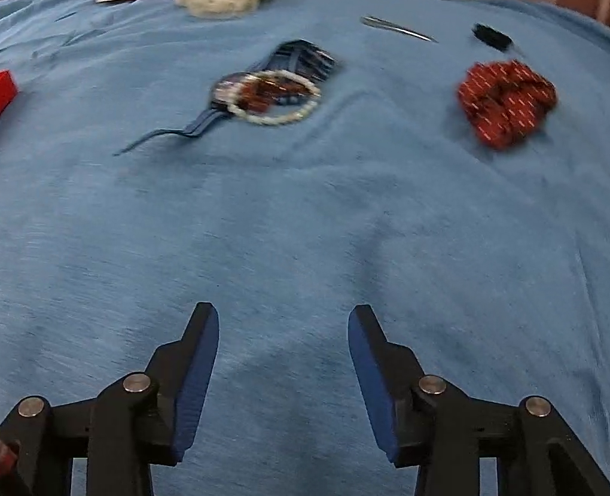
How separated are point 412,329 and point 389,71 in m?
0.219

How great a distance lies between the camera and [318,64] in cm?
26.6

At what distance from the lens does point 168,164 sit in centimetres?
22.4

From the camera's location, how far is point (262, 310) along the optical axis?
16.7 centimetres

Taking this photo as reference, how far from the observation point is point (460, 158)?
0.221 meters

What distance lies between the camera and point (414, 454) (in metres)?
0.069

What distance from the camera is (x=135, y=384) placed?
0.075 metres

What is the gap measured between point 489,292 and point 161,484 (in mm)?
174

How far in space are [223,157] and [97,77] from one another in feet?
0.624

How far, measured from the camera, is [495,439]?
6.7 cm

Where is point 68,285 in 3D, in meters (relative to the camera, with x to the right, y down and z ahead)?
(-0.128, 0.023, 0.170)

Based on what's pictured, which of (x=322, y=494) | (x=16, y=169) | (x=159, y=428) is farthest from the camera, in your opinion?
(x=16, y=169)

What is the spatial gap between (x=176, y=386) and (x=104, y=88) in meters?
0.306

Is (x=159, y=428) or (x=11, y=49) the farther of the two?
(x=11, y=49)

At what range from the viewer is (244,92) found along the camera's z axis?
0.249 meters

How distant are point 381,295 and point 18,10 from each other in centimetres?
80.5

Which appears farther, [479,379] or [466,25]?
[466,25]

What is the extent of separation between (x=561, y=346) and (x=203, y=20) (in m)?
0.438

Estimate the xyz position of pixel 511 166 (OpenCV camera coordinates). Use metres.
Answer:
(0.140, -0.052, 0.216)

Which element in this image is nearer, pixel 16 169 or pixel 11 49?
pixel 16 169

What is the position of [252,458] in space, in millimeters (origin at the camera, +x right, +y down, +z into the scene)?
(-19, 84, 129)

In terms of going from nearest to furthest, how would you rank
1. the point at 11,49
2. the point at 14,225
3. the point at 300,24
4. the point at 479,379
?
the point at 479,379, the point at 14,225, the point at 300,24, the point at 11,49

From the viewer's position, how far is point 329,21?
337 millimetres
